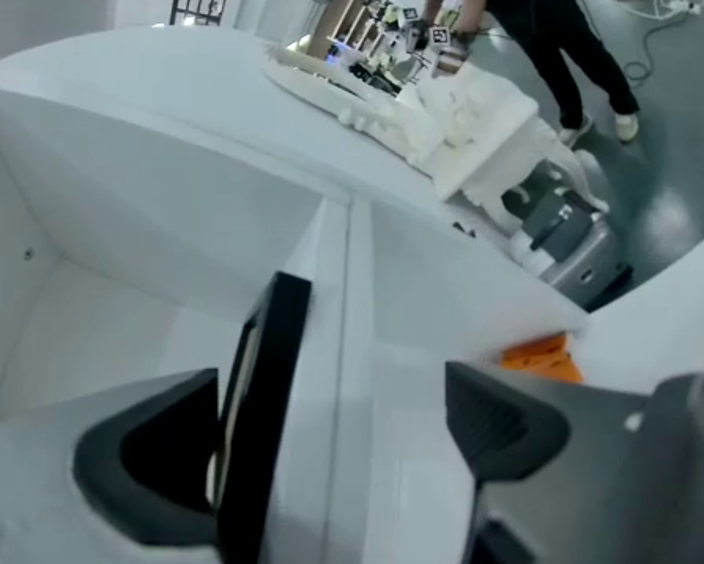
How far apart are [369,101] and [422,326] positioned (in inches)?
48.89

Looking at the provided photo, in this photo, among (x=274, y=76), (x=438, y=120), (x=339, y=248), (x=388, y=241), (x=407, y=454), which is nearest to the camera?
(x=339, y=248)

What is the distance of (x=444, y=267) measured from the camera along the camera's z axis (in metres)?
0.211

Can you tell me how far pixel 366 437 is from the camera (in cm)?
7.8

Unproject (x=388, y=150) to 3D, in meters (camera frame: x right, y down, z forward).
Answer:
(0.148, -0.496, 0.822)

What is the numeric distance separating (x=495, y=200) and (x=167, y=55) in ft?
4.516

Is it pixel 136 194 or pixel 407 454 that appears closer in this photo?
pixel 136 194

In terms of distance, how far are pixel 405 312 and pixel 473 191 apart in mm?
759

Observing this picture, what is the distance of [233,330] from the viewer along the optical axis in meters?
0.285

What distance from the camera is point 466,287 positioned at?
0.796 ft

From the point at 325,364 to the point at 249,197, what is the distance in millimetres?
104

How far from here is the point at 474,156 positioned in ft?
2.327

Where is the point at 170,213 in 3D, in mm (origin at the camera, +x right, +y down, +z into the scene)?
(-127, -46, 134)

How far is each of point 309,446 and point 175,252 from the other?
0.190 meters

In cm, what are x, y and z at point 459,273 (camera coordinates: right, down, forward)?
(10.2, -0.7, 22.1)

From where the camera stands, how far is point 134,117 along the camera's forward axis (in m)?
0.082

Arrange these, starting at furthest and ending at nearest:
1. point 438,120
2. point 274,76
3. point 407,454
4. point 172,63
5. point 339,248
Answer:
1. point 438,120
2. point 274,76
3. point 172,63
4. point 407,454
5. point 339,248

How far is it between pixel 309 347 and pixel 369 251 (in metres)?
0.063

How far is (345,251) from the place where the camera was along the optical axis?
116 millimetres

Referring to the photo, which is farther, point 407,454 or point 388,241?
point 407,454

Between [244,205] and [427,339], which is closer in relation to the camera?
[244,205]

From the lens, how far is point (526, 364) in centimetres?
37.9

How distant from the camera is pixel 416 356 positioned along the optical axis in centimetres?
42.8
